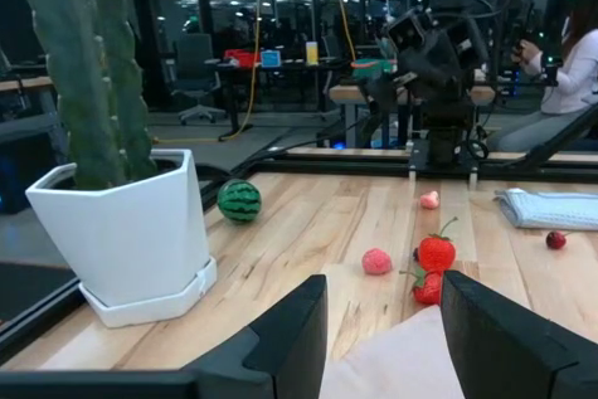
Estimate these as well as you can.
Measure the width of the green ball at (238,199) from the image. Give it in cm. Approximately 6.3 cm.
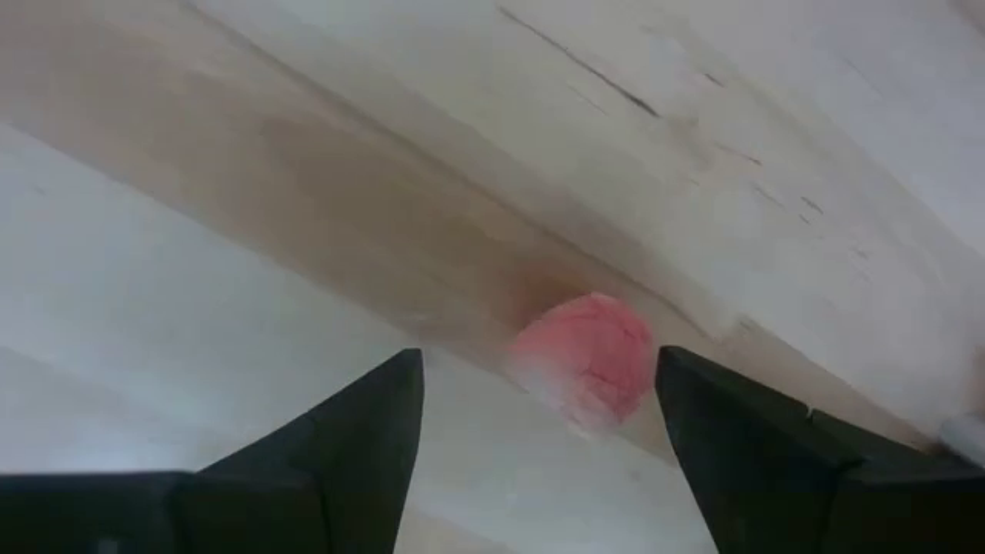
Measure the width of the small pink fruit at (587,357) from the image. Give it in cm. Approximately 2.8 cm.
